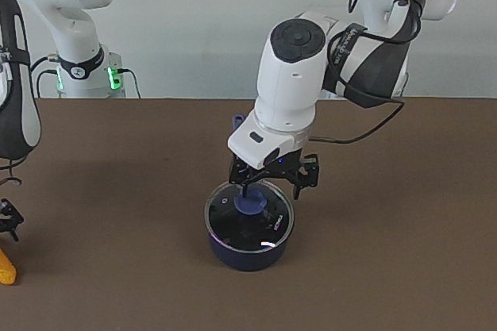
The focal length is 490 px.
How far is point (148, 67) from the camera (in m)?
1.965
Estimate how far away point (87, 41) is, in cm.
124.6
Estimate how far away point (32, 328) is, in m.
0.887
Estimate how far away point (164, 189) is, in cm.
107.4
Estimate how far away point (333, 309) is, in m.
0.918
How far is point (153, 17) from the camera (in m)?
1.778
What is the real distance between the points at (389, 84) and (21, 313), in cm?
74.1
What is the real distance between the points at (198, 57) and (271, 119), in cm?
134.3
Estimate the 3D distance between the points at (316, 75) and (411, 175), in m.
0.588
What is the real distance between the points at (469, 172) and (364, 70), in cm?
61.0
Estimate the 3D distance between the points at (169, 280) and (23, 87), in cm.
43.7
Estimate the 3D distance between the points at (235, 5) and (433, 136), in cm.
91.5
